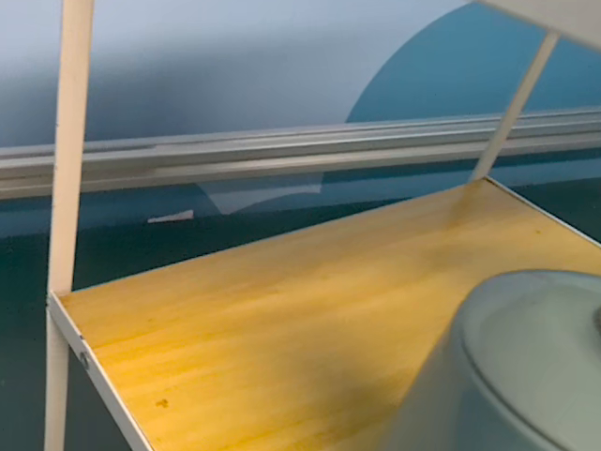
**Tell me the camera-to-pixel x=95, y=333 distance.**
It's roughly 252 millimetres from the lens.

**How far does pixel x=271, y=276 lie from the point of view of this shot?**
315 millimetres from the camera.

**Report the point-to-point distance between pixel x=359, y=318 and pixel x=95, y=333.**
Looks like 120 millimetres.

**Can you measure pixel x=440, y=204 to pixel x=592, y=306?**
Straight line: 216 millimetres.

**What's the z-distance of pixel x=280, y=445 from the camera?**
Around 239 millimetres.

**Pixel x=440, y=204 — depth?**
It's roughly 412 millimetres from the lens.

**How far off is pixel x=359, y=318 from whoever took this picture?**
Its depth is about 310 millimetres.

